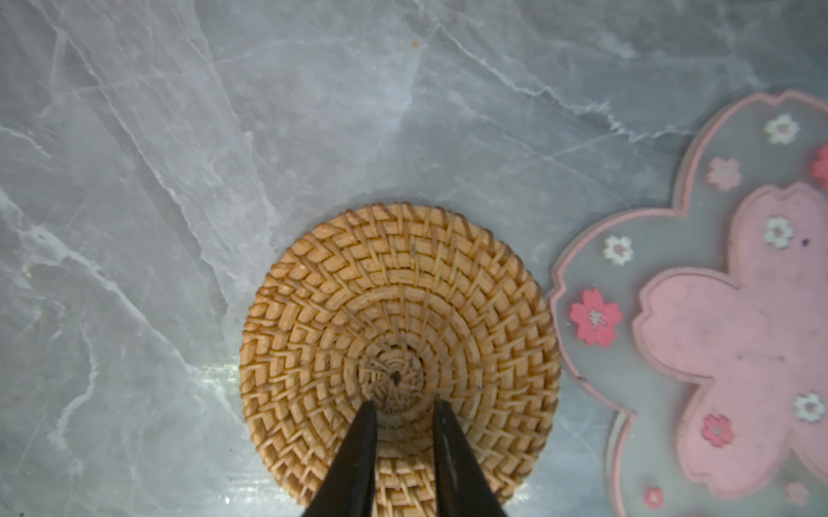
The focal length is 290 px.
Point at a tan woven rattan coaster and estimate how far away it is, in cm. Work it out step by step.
Pixel: (401, 313)
Opposite edges: (241, 359), (558, 359)
Size in pixels = 558 − 241 = 317 px
Actual size ≈ 10.6 cm
Depth = focal length × actual size / size in pixels = 290 × 10.6 / 317 = 9.7 cm
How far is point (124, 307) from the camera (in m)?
0.103
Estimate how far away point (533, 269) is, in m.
0.101
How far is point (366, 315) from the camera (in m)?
0.097
